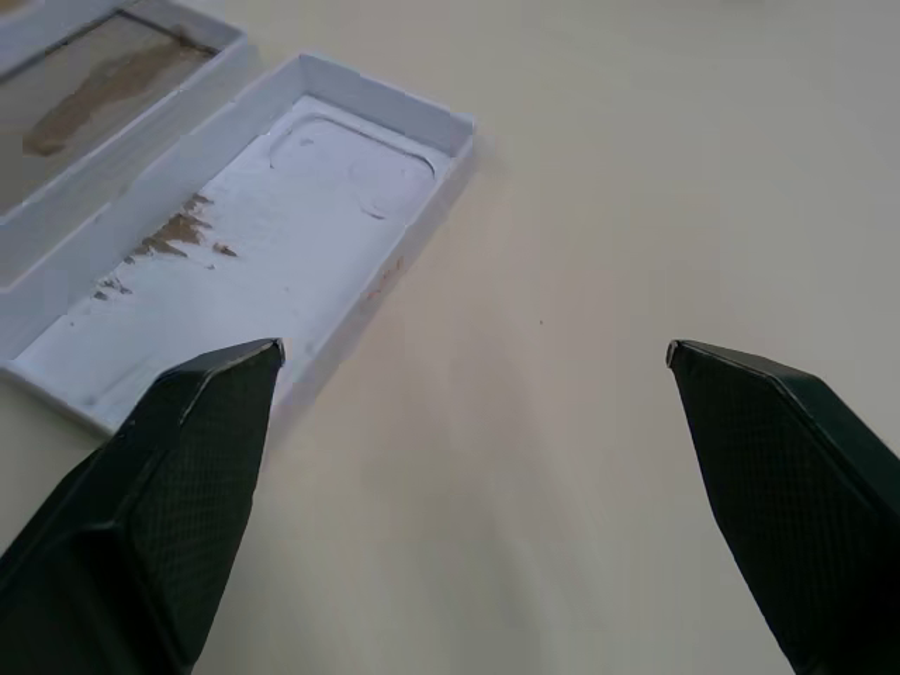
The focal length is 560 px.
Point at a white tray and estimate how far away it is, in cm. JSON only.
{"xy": [342, 168], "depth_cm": 25.2}
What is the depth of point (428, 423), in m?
0.19
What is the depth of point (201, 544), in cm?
6.8
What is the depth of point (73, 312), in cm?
19.7
